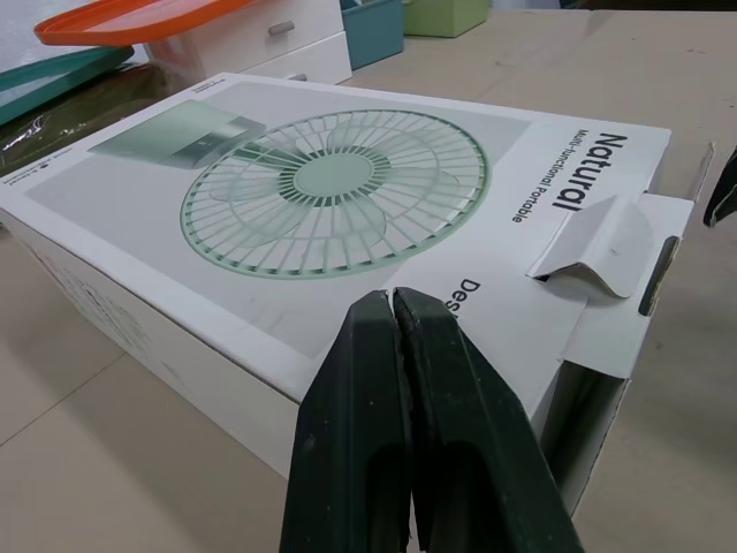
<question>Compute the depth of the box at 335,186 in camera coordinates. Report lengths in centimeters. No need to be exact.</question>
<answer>15</answer>
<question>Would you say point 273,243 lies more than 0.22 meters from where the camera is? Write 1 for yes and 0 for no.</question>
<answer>0</answer>
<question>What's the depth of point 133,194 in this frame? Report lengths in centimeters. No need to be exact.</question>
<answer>17</answer>
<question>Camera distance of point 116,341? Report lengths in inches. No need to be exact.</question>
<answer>8</answer>
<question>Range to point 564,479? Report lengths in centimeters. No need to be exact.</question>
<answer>11</answer>
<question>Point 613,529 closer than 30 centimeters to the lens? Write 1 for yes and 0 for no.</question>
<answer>1</answer>
